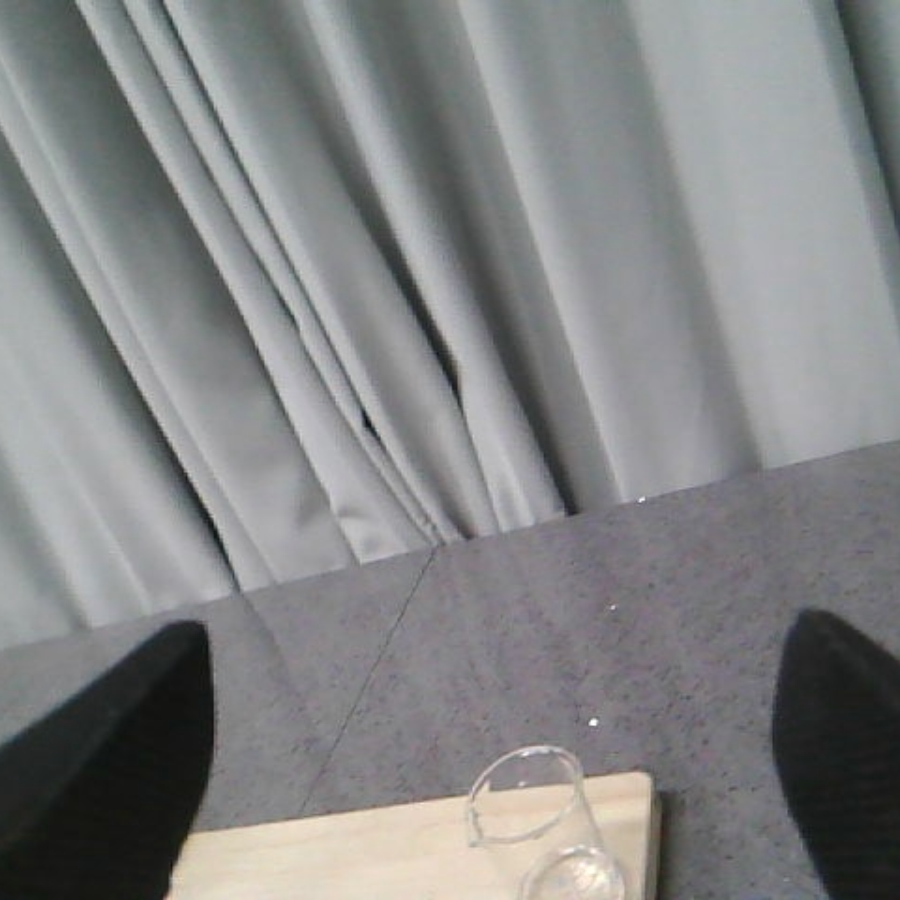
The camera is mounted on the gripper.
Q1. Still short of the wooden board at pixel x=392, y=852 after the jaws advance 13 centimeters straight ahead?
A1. Yes

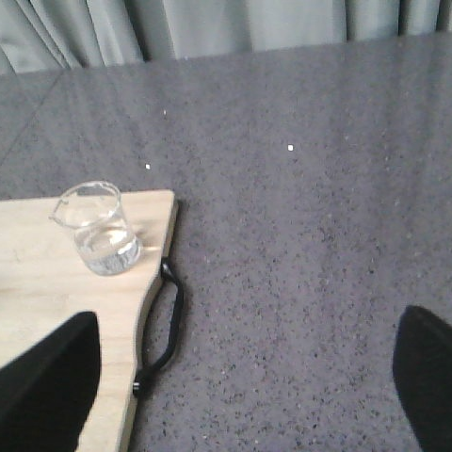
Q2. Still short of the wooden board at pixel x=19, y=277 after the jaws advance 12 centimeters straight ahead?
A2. Yes

